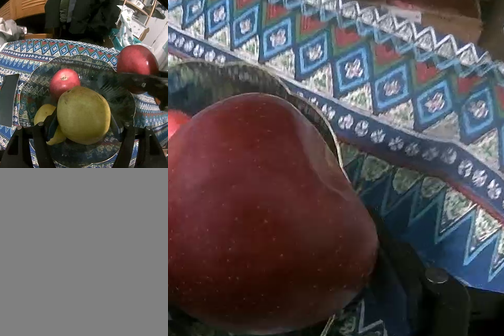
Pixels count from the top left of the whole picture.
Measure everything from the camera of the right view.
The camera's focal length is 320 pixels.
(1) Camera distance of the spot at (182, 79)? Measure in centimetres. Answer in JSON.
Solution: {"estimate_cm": 23.4}
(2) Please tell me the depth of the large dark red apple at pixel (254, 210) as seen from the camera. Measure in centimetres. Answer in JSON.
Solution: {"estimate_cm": 6.3}
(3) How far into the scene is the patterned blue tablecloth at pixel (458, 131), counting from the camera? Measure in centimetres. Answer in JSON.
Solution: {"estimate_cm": 20.2}
